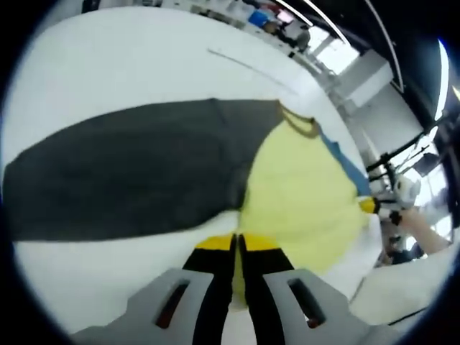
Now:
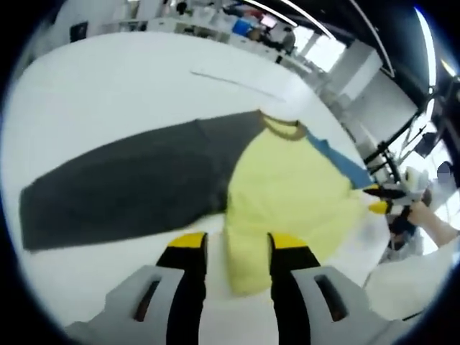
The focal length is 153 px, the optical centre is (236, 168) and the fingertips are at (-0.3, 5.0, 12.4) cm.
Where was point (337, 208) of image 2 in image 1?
[342, 214]
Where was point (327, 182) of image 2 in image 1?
[337, 186]
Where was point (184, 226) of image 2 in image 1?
[197, 225]
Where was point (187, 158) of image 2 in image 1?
[202, 141]
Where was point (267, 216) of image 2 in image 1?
[278, 218]
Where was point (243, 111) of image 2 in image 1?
[261, 99]
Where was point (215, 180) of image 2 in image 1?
[233, 172]
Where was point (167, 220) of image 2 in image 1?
[178, 216]
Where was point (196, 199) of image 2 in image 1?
[212, 193]
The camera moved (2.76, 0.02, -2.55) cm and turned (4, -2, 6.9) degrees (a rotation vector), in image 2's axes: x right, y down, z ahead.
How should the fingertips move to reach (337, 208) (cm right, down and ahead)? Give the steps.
Same point in image 1: (342, 214)
Lens distortion: too large to triangulate
Depth ≈ 23.8 cm
Right of the camera ≈ 19.2 cm
Down from the camera ≈ 7.7 cm
Offset = (right, down, depth) - fingertips = (19.2, 7.7, 23.8) - (-0.3, 5.0, 12.4) = (19.5, 2.7, 11.4) cm
Would the fingertips close on that exact spot? no
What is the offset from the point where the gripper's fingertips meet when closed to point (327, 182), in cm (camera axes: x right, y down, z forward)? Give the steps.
Same point in image 1: (337, 186)
Lens distortion: too large to triangulate
Depth ≈ 27.3 cm
Right of the camera ≈ 18.6 cm
Down from the camera ≈ 2.8 cm
Offset = (right, down, depth) - fingertips = (18.6, 2.8, 27.3) - (-0.3, 5.0, 12.4) = (18.9, -2.2, 14.9) cm
Would the fingertips close on that exact spot? no
